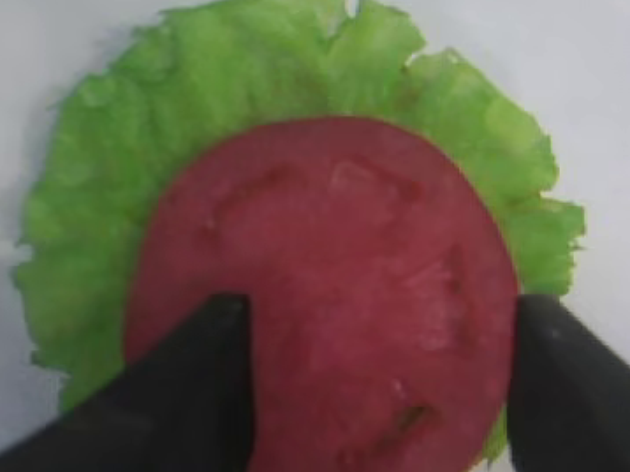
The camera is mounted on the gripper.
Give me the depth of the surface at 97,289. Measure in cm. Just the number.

18.0

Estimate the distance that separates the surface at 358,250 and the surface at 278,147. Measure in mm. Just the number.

23

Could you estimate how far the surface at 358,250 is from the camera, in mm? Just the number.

129

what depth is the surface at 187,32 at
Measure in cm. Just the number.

17.6

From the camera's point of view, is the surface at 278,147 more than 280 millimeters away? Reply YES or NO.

NO

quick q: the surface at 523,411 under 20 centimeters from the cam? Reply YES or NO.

YES

